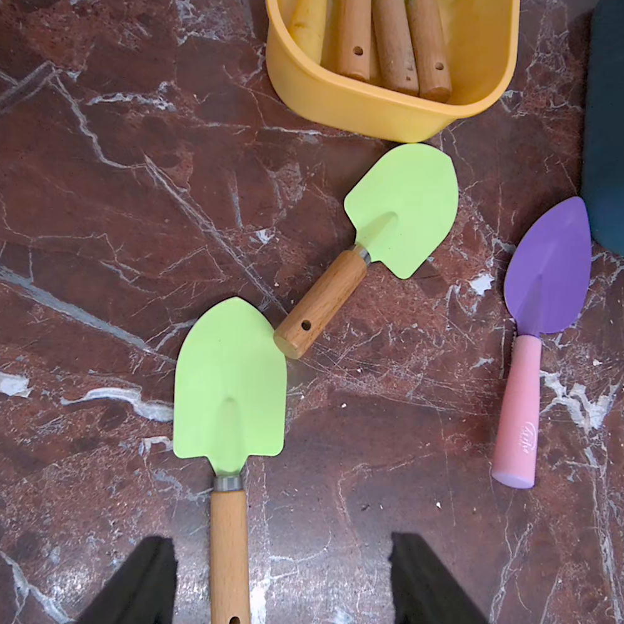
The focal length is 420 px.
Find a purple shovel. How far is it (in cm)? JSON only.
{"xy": [548, 277], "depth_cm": 33.2}
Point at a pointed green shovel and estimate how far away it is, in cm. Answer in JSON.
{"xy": [231, 374], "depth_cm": 27.6}
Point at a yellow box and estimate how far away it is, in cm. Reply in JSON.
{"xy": [343, 103], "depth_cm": 26.3}
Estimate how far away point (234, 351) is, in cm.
27.6
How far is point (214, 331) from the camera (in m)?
0.272
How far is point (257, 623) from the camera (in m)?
0.270
